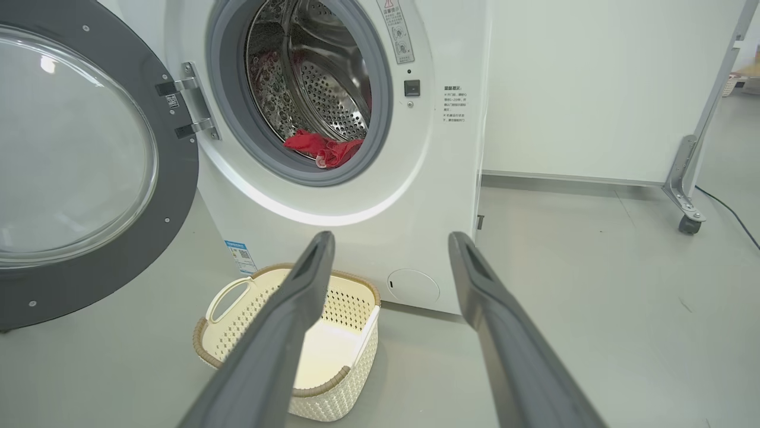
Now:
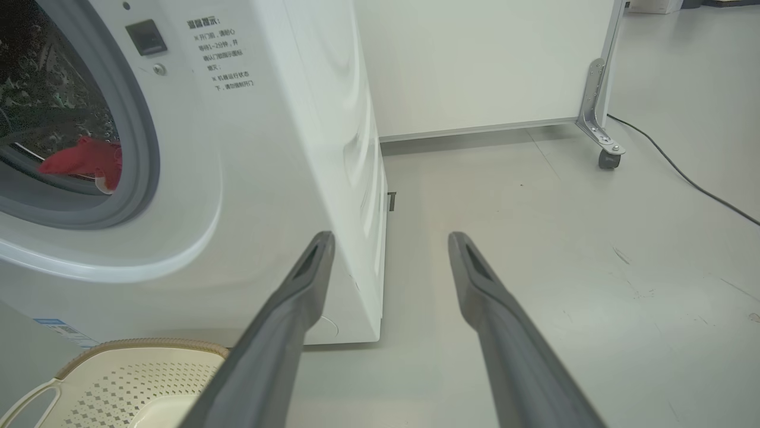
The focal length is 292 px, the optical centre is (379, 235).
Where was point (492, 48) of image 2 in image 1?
[595, 113]
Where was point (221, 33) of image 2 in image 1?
[459, 94]
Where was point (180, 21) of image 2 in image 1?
[440, 85]
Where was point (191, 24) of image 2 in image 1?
[446, 87]
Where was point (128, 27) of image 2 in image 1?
[405, 81]
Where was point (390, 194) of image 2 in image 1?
[480, 216]
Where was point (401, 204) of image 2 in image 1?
[486, 226]
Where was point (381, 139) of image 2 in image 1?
[483, 171]
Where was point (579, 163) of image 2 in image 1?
[660, 224]
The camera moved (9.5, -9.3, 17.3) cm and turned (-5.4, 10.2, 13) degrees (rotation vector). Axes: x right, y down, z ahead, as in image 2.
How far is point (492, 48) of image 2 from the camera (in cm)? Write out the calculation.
Same point in image 1: (595, 113)
Lens distortion: small
With the camera's turn undone = (595, 113) rotated by (5.4, -10.2, -13) degrees = (499, 55)
Disparity in x = 499 - 492 = 7 px, too small to triangulate
Depth by eye ≈ 70.9 cm
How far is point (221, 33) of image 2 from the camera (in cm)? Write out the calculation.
Same point in image 1: (459, 94)
Lens distortion: small
With the camera's turn undone = (459, 94) rotated by (5.4, -10.2, -13) degrees = (371, 53)
Disparity in x = 371 - 221 = 150 px
Pixels from centre = 371 - 379 = -8 px
Depth = (focal length × move right - pixels from centre × move ahead) / disparity = (292 × 9.5 - (-8) × 17.3) / 150 = (2774 - (-138.4)) / 150 = 2912.4 / 150 = 19.4 cm
